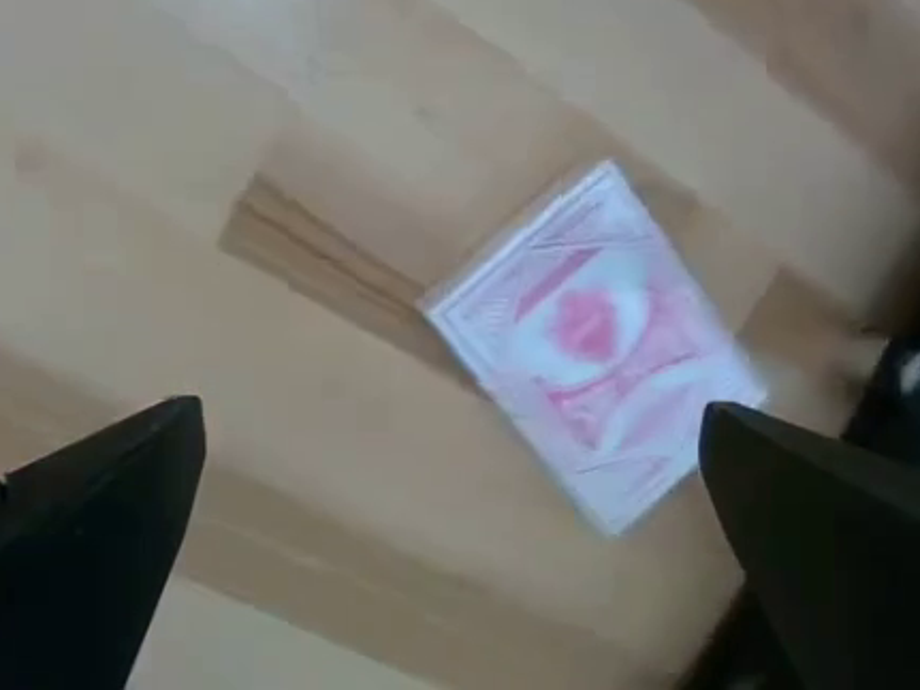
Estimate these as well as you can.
I want to know the distance between the gripper fingertips and the red-patterned card at column 583, row 330.
Answer:
about 9.6 cm
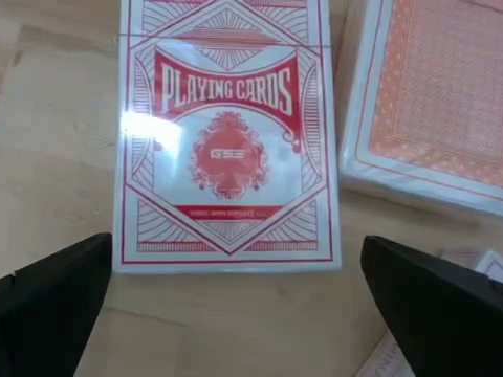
I want to know the distance between the gripper fingertips and the red-patterned card at column 226, row 208.
Answer:
about 1.8 cm
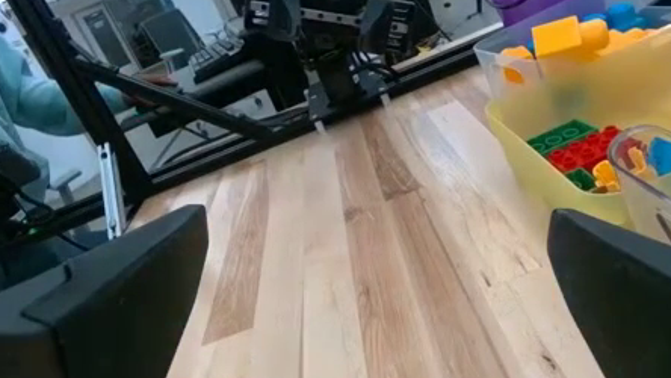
I want to know the distance between the gripper fingertips and the green block at column 573, row 130.
Answer:
about 37.3 cm
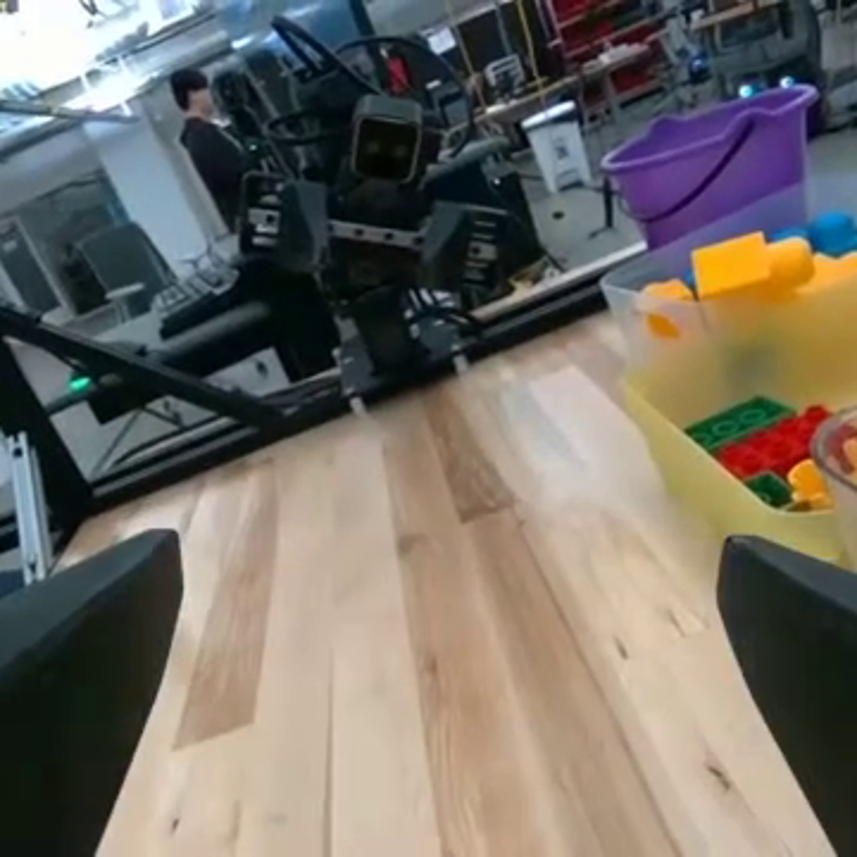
I want to know the distance between the gripper fingertips and the green block at column 758, row 413.
Answer:
about 37.1 cm
